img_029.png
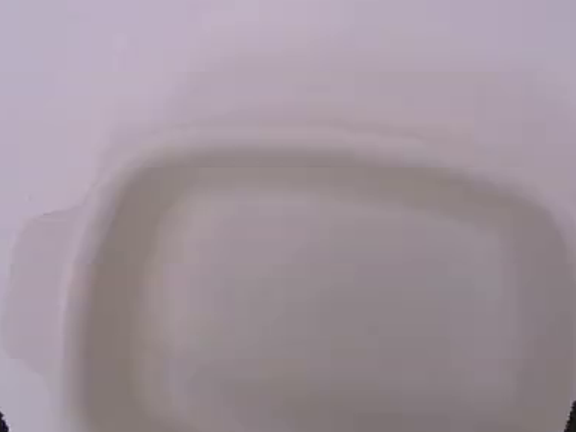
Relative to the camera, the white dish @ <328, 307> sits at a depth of 24.6 centimeters.
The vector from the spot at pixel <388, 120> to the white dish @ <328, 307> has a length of 8.5 centimeters.
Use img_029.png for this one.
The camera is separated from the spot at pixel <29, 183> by 26.3 centimeters.
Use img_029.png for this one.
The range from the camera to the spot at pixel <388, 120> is 25.8 centimeters.
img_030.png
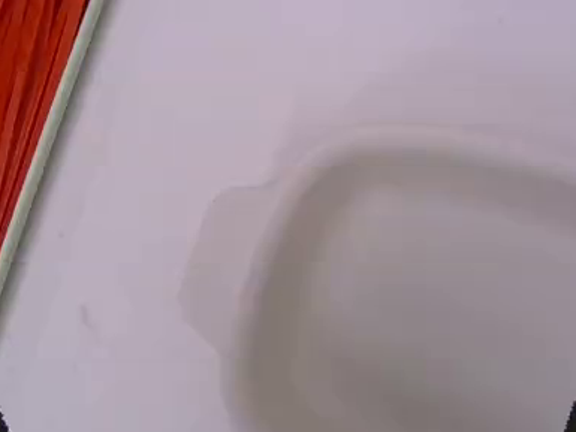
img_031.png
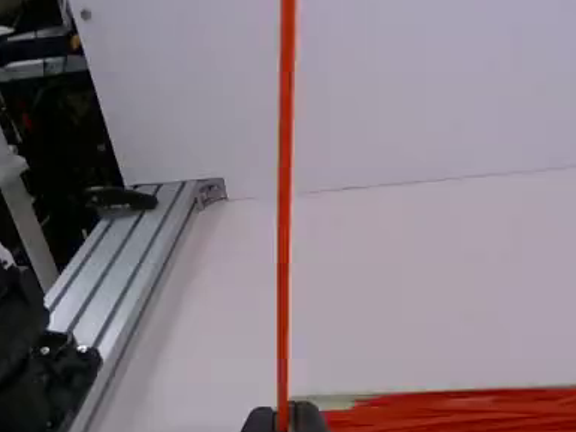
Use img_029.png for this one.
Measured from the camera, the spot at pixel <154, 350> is 24.7 centimeters away.
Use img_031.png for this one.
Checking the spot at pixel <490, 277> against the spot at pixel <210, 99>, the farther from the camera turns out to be the spot at pixel <210, 99>.
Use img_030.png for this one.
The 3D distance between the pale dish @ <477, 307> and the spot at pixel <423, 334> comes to 2.5 centimeters.
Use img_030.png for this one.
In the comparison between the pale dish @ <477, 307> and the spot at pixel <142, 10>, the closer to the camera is the pale dish @ <477, 307>.
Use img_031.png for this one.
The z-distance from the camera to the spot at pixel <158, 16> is 77.3 centimeters.
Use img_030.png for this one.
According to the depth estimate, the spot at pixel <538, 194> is 22.7 centimeters from the camera.
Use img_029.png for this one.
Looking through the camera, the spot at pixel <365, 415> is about 23.9 centimeters away.
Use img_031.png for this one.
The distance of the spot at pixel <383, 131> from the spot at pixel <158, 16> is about 34.0 centimeters.
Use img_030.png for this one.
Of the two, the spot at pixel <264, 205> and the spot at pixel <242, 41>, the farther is the spot at pixel <242, 41>.
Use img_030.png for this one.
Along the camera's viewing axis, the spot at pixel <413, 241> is 24.8 centimeters out.
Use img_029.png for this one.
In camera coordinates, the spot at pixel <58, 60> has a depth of 27.0 centimeters.
